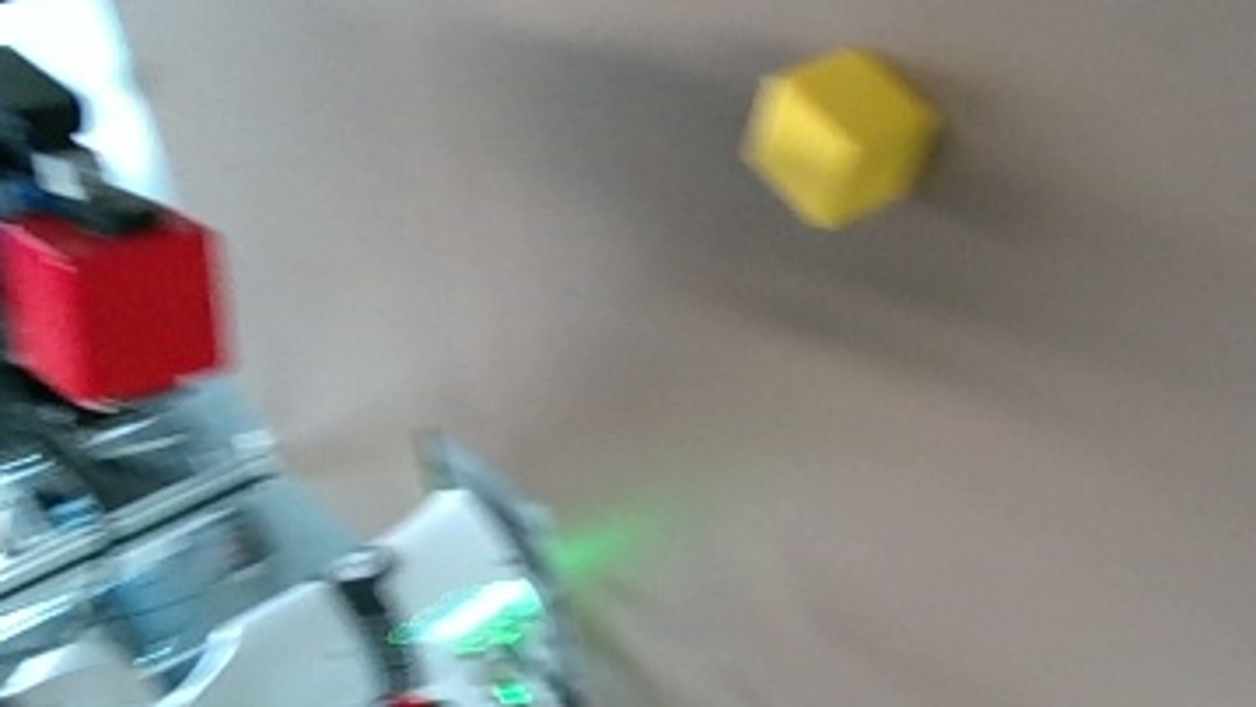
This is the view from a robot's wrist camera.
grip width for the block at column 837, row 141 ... 7.5 centimeters.
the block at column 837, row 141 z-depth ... 54.1 centimeters.
